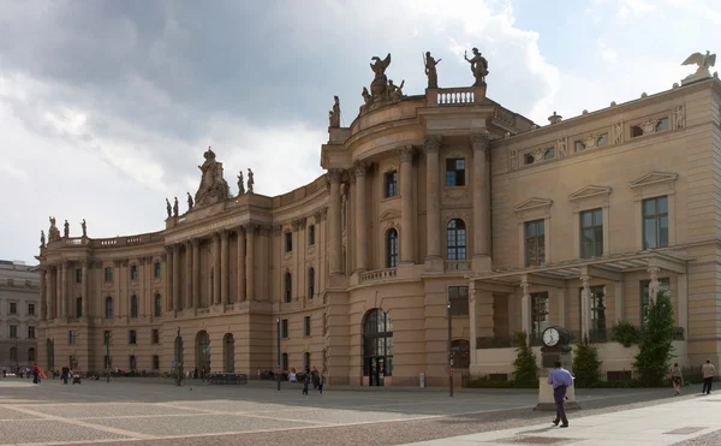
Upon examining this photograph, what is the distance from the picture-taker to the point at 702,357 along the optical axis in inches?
1770

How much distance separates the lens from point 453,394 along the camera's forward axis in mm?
44812

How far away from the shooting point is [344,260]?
212ft

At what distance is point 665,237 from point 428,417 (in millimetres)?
24434

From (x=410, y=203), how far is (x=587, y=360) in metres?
16.8

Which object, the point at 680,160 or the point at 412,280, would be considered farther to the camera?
the point at 412,280

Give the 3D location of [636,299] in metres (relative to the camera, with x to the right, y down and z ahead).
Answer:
(14.90, 4.16, 48.16)

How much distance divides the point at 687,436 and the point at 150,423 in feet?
53.5

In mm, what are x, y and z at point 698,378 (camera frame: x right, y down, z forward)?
(16784, 7691, 44219)

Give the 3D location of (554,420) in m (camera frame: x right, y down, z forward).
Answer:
(5.28, 5.37, 24.27)

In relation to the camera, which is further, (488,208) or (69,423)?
(488,208)

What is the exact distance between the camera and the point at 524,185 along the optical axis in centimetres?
5531

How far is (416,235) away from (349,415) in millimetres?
27658

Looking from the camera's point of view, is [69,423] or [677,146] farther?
[677,146]

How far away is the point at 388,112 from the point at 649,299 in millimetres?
21968

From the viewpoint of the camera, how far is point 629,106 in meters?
49.8

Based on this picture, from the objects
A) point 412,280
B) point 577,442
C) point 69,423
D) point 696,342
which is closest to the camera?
point 577,442

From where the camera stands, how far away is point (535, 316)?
5316 centimetres

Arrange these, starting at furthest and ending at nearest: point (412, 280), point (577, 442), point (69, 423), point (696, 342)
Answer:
point (412, 280) → point (696, 342) → point (69, 423) → point (577, 442)

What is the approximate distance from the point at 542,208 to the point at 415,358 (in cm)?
1210

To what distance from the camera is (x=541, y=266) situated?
161 feet

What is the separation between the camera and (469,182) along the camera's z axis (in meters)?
57.3

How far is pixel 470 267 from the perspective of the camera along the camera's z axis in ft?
182
